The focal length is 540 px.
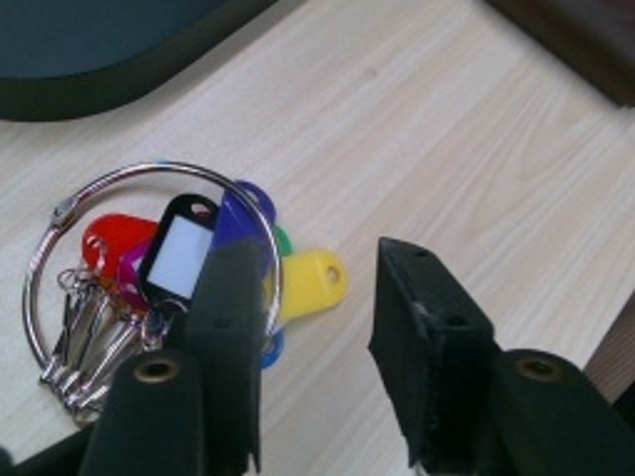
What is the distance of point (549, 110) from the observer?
27.0 cm

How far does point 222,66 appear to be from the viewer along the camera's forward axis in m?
0.221

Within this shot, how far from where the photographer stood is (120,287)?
16.3cm

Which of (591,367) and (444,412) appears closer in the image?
(444,412)

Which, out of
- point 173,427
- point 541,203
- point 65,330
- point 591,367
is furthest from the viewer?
point 591,367

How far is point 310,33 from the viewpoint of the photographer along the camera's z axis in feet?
0.785

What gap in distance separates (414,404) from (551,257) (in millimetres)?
182

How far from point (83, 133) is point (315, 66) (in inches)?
3.99

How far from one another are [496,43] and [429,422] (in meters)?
0.237

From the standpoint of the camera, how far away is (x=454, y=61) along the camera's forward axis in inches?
10.25

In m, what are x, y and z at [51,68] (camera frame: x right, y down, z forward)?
(-0.101, -0.065, 0.196)

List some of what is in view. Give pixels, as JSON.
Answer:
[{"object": "metal key ring", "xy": [65, 218]}]

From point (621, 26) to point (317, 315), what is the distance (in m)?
0.197

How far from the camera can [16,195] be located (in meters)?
0.180

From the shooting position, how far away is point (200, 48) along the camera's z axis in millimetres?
210

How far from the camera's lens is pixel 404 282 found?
9.1 cm

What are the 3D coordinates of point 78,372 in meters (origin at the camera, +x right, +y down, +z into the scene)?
(-0.079, 0.044, 0.169)

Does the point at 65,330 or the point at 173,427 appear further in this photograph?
the point at 65,330
